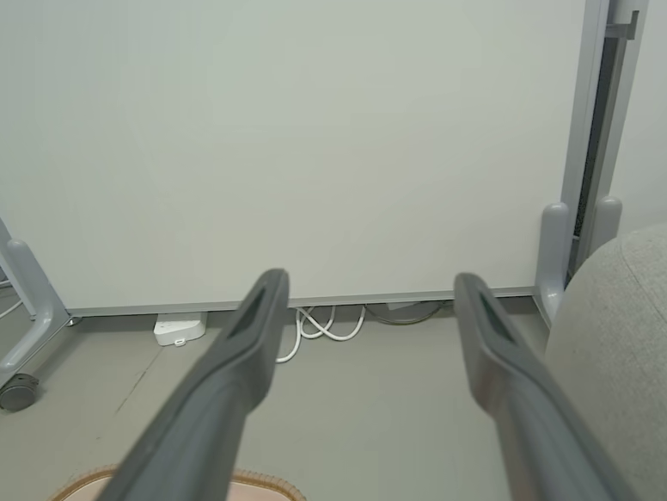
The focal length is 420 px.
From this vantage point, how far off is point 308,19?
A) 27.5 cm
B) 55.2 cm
B
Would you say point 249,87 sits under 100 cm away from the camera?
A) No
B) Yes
B
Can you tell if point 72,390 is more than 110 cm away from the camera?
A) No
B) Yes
A
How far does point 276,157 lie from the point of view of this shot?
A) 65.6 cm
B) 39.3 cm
A
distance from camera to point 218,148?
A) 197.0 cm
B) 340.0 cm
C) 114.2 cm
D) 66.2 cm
D
